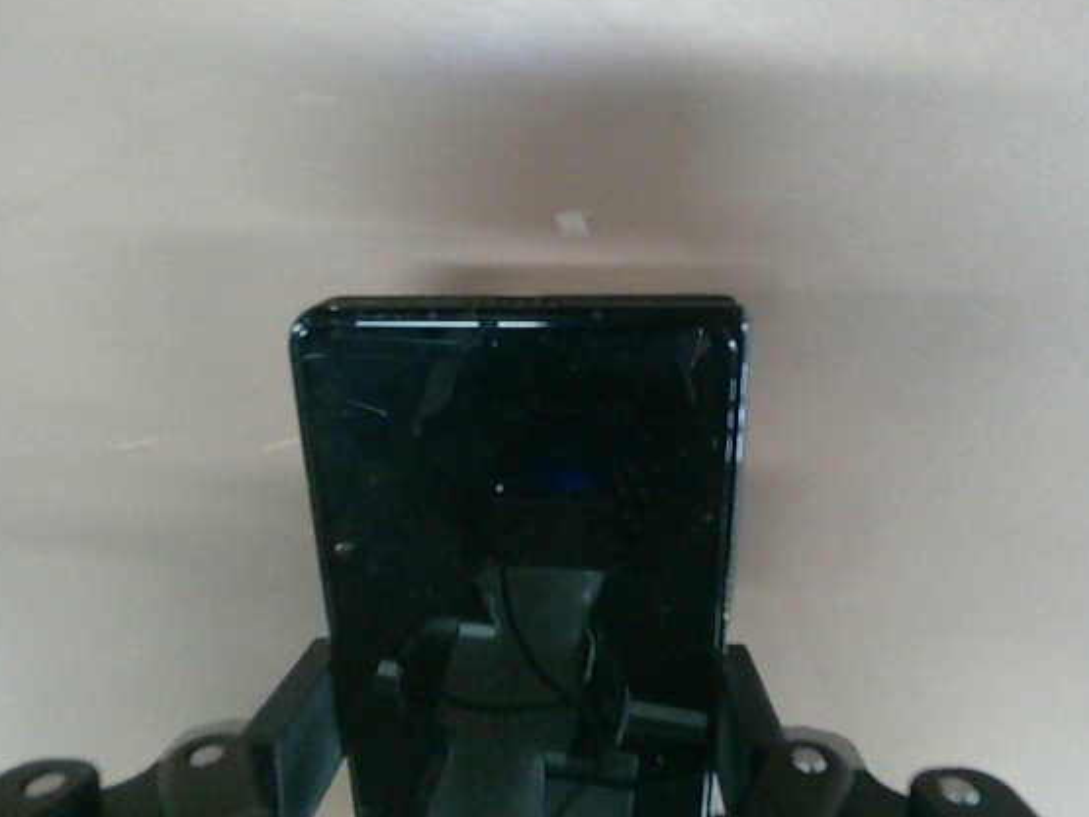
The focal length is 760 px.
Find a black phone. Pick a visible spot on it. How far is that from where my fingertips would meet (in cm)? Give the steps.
Where the fingertips would meet: at (536, 672), depth ~ 16.4 cm
Black phone: at (523, 461), depth ~ 11.9 cm
Ahead = object depth - fingertip depth = 11.9 - 16.4 = -4.5 cm
Right of the fingertips ~ 0.1 cm
Down from the fingertips ~ -5.0 cm
Straight-line distance = sqrt(ahead**2 + right**2 + down**2) = sqrt((-4.5)**2 + 0.1**2 + (-5.0)**2) = 6.7 cm
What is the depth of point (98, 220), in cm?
16.4
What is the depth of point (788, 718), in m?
0.220
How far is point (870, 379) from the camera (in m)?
0.176
